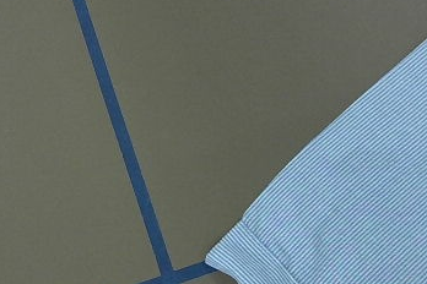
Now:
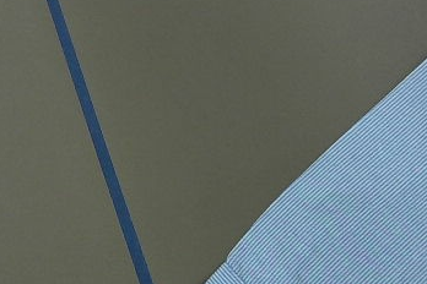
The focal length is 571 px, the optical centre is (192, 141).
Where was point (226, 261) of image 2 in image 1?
[241, 219]
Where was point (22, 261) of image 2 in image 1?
[26, 216]
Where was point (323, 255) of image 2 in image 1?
[344, 214]
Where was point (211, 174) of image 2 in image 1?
[227, 128]
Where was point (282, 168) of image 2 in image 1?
[303, 123]
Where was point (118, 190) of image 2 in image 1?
[128, 143]
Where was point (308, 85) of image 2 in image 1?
[332, 35]
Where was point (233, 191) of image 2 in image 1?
[251, 147]
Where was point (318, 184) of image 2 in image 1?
[341, 140]
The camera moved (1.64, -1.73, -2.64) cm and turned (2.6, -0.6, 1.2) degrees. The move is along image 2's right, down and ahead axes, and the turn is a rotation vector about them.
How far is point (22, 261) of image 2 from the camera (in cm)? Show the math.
In image 1: (26, 216)
Lens distortion: small
With the camera's turn undone = (26, 216) rotated by (-2.6, 0.6, -1.2) degrees = (33, 246)
Disparity in y = 246 − 261 = -15 px
Pixels from centre = 246 − 141 = 105 px
Depth = (focal length × move down − pixels from centre × move ahead) ÷ disparity = (571 × (-1.73) − 105 × (-2.64)) ÷ (-15) = (-987.83 − (-277.2)) ÷ (-15) = -710.63 ÷ (-15) = 47.4 cm
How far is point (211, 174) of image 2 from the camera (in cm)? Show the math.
In image 1: (227, 128)
Lens distortion: small
With the camera's turn undone = (227, 128) rotated by (-2.6, 0.6, -1.2) degrees = (233, 153)
Disparity in x = 233 − 211 = 22 px
Pixels from centre = 233 − 192 = 41 px
Depth = (focal length × move right − pixels from centre × move ahead) ÷ disparity = (571 × 1.64 − 41 × (-2.64)) ÷ 22 = (936.44 − (-108.24)) ÷ 22 = 1044.68 ÷ 22 = 47.5 cm
